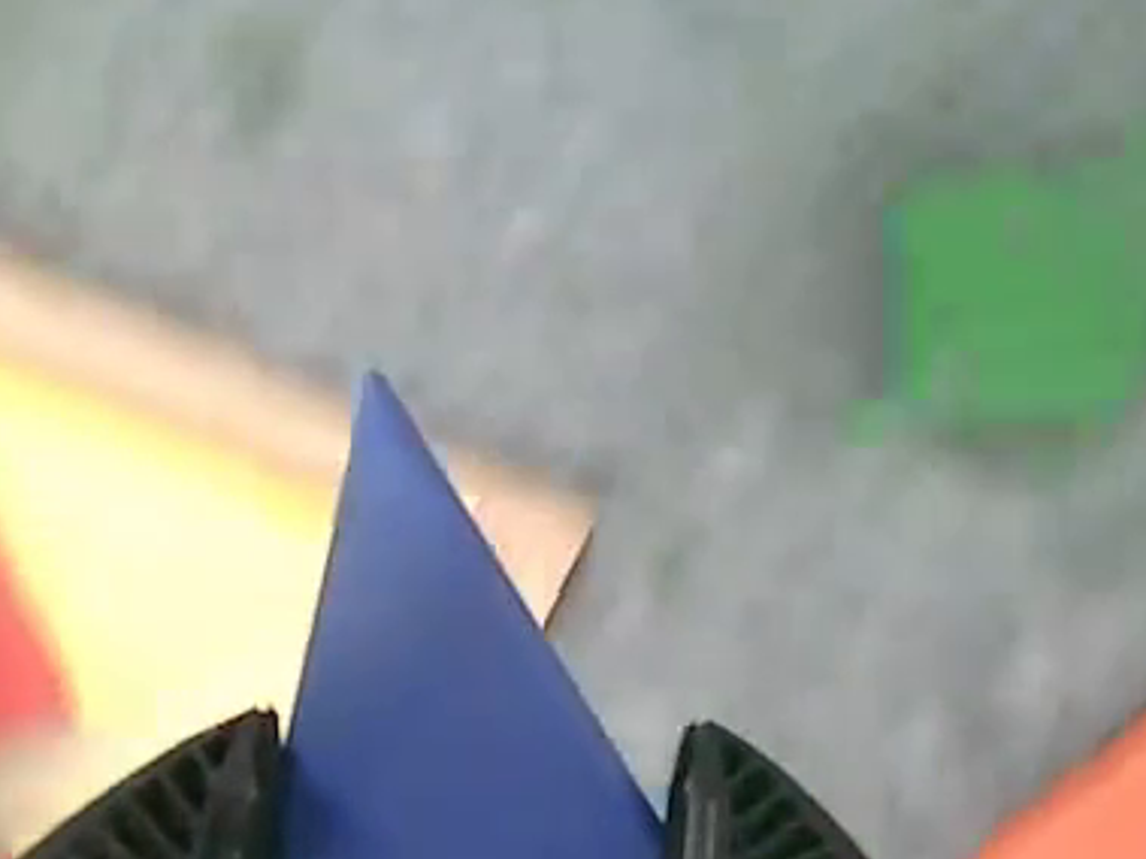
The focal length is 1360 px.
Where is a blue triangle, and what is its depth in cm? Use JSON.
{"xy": [415, 636], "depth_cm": 12.3}
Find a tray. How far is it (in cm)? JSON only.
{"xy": [134, 340], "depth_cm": 20.8}
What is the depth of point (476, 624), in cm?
12.2
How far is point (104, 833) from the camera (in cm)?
10.7
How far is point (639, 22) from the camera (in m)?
0.200
